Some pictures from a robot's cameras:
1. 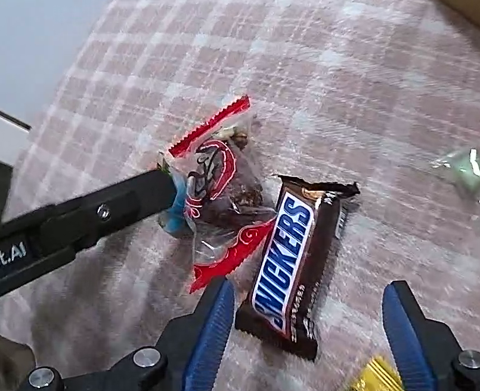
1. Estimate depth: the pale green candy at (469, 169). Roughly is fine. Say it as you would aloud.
Fourteen centimetres.
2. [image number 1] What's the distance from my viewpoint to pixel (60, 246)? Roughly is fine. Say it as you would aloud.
Ten centimetres.
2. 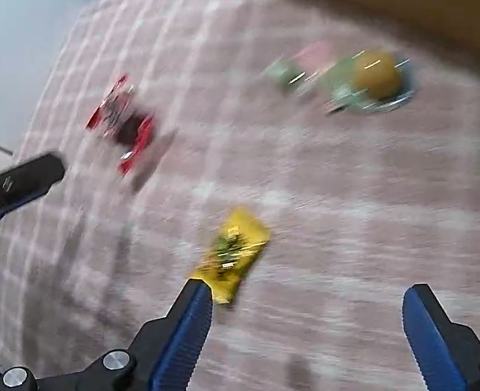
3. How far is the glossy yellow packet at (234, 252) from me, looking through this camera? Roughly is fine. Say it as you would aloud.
Nineteen centimetres.
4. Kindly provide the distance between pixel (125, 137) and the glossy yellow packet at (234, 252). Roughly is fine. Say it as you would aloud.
Twelve centimetres.
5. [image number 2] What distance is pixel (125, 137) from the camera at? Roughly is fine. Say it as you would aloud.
Twenty-five centimetres.
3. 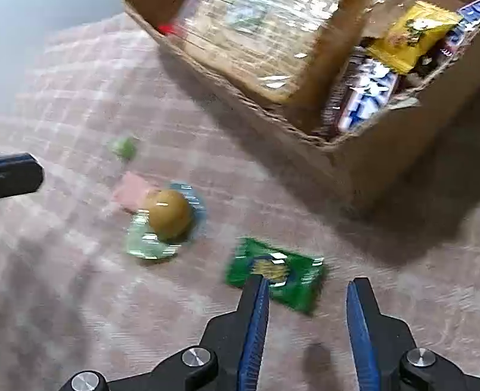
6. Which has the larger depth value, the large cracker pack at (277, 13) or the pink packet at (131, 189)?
The pink packet.
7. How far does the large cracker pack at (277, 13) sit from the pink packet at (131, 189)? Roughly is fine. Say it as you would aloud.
Fifteen centimetres.
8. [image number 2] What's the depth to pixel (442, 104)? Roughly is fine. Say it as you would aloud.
Seventeen centimetres.
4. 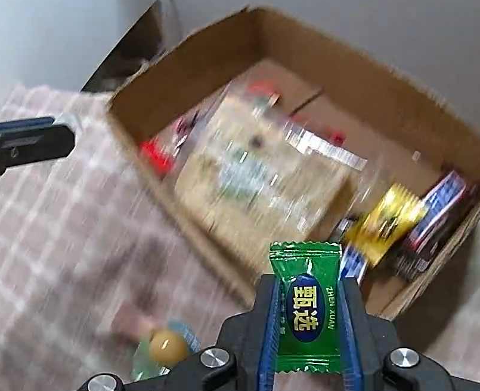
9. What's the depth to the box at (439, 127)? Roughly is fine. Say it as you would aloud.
Twenty-two centimetres.
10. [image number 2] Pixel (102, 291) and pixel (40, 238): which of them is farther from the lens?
Pixel (40, 238).
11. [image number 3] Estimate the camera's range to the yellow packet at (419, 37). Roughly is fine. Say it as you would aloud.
Sixteen centimetres.
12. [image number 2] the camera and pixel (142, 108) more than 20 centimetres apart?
Yes.
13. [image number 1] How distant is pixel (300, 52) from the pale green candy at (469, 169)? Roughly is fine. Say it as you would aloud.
Eleven centimetres.
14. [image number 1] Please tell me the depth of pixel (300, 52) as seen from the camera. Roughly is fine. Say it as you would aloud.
Nineteen centimetres.
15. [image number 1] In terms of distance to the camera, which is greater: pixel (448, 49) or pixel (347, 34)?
Pixel (347, 34).
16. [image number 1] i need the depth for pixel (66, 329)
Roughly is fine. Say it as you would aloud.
Twenty-two centimetres.
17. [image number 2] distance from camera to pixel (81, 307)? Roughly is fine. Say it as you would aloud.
Twenty-five centimetres.
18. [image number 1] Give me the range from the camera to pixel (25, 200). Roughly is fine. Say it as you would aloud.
Twenty-nine centimetres.
